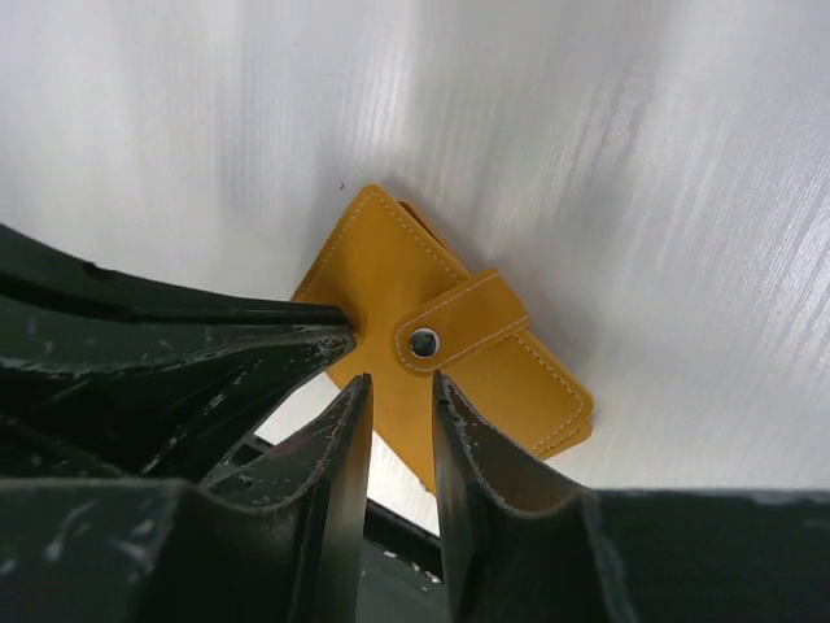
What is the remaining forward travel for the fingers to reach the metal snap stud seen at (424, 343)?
Along where the gripper points, the separation between its tips and the metal snap stud seen at (424, 343) is 0.018 m.
